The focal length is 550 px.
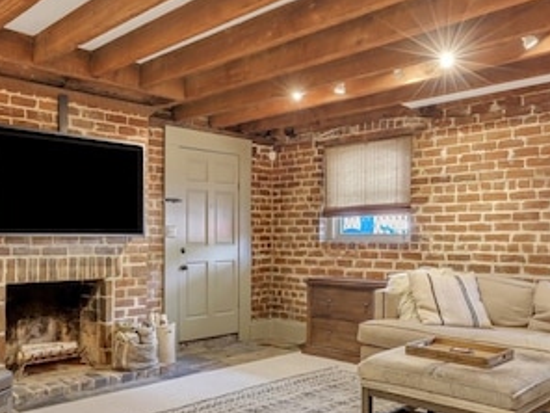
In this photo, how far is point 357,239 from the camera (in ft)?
19.1

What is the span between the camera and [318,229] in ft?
20.1

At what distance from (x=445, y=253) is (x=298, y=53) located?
2.40m

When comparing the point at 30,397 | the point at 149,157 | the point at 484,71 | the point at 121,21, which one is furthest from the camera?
the point at 149,157

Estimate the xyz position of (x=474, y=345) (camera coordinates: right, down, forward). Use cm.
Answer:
(113, 80, 322)

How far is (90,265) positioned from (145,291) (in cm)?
64

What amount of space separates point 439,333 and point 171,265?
2.63 meters

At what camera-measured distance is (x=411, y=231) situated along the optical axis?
5.35 meters

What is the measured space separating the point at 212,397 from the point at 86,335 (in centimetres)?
149

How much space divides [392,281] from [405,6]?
7.38 ft

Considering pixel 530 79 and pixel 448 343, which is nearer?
pixel 448 343

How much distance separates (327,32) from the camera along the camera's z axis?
358cm

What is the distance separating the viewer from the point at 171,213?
545 centimetres

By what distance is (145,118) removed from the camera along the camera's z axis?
4941 millimetres

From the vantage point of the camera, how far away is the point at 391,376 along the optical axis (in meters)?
2.92

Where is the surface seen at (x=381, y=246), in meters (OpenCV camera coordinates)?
(1.03, 0.41, 5.54)

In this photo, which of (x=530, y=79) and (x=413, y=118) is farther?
(x=413, y=118)

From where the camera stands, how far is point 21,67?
4101 mm

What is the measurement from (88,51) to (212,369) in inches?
109

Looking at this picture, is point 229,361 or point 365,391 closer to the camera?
point 365,391

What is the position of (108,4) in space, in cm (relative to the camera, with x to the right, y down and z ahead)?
(-91, -108, 297)

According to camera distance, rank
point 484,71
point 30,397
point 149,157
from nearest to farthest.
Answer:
point 30,397 < point 484,71 < point 149,157

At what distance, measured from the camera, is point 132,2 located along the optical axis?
9.28 feet
